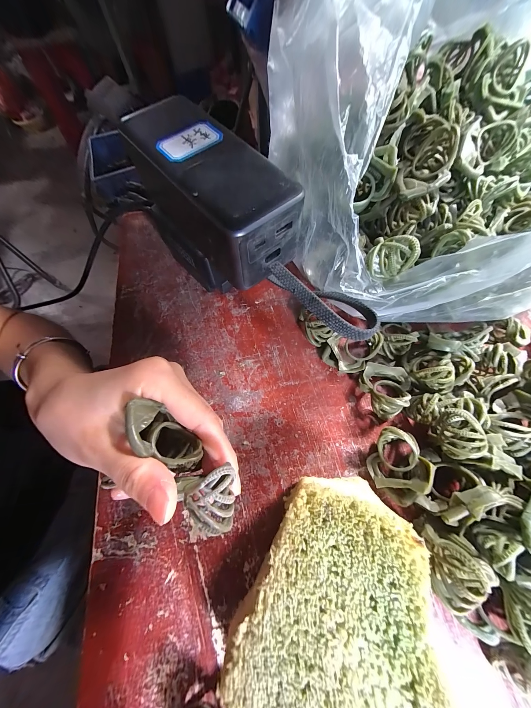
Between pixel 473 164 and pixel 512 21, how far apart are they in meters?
0.14

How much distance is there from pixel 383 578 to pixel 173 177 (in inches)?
9.09

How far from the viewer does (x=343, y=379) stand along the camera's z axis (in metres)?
0.19

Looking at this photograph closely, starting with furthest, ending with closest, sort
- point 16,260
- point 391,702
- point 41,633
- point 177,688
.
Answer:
point 16,260
point 41,633
point 177,688
point 391,702

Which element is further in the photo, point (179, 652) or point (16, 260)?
point (16, 260)

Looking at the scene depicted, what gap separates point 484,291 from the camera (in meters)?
0.15

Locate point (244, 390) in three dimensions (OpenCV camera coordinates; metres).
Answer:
(-0.017, 0.029, 0.186)

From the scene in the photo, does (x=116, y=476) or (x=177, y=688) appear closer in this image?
(x=116, y=476)

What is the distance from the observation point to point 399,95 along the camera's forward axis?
0.530ft

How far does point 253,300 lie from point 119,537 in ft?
0.66

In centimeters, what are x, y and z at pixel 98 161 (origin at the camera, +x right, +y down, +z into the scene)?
(-58.0, -66.7, 81.5)

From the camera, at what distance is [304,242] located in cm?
17.8

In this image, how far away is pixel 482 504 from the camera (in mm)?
123

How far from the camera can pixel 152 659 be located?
0.13 meters

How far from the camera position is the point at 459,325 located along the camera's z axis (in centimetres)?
18.6

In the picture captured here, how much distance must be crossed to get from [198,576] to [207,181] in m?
0.23

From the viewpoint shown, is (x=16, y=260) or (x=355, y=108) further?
(x=16, y=260)

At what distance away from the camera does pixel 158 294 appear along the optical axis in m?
0.22

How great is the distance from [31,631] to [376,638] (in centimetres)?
36.7

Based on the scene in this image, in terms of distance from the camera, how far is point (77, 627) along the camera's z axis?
0.26 metres

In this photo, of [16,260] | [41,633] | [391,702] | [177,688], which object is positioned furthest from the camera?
[16,260]

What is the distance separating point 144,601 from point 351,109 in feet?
0.97

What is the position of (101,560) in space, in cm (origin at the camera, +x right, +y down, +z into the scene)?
(-10.4, 13.0, 14.6)
